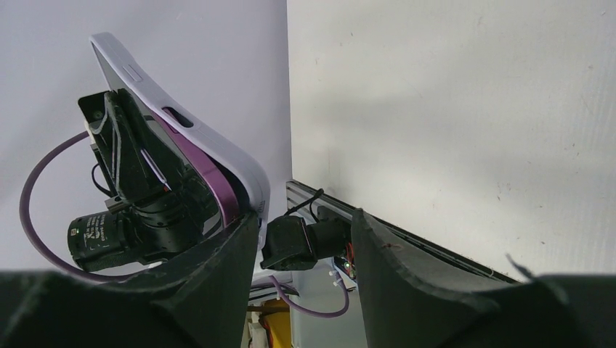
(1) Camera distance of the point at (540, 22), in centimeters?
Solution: 23.4
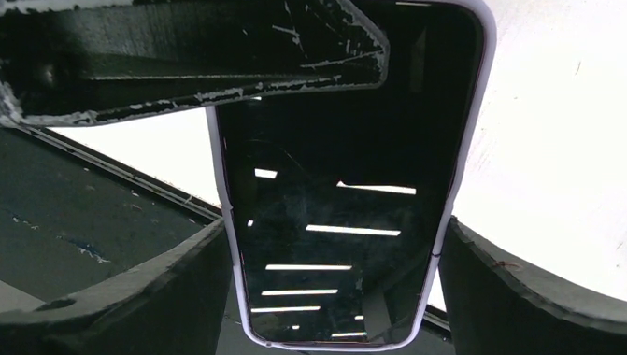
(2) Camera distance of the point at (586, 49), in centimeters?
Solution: 20.5
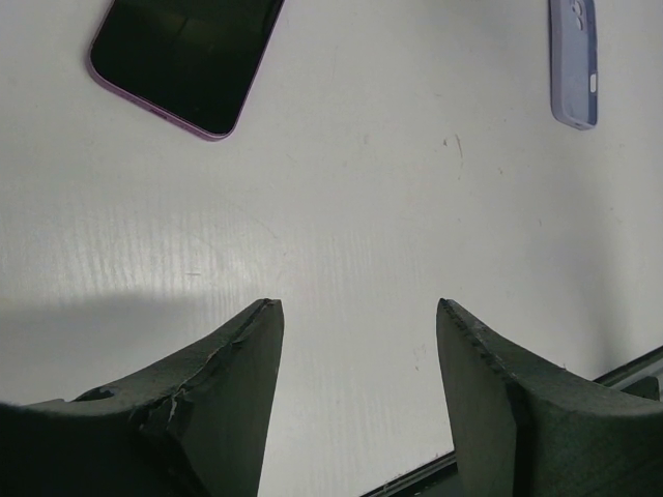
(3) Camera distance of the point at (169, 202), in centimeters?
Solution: 22.7
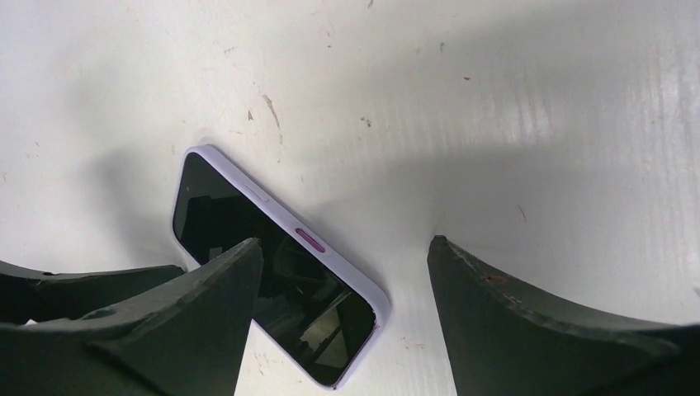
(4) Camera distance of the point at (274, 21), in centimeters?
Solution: 17.5
